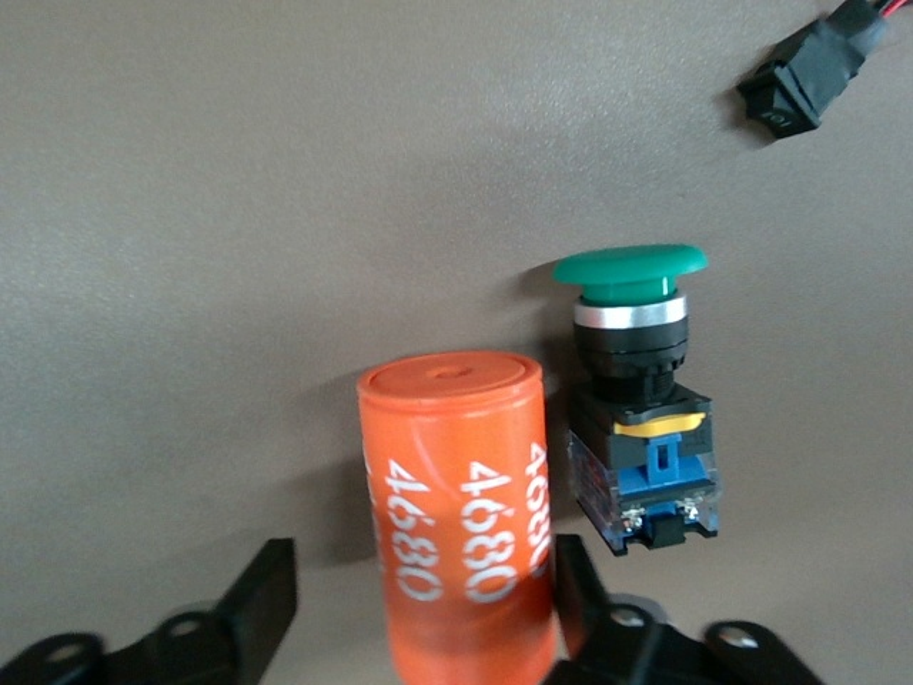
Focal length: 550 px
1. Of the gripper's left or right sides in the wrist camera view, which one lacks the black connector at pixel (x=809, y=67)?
Left.
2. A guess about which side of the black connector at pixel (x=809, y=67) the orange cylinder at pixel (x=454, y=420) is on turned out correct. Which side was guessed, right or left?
Left.
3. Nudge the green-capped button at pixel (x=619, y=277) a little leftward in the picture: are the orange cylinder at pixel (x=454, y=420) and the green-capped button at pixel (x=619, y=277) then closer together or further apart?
Closer together.
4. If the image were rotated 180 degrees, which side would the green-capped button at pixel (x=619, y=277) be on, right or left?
Left.
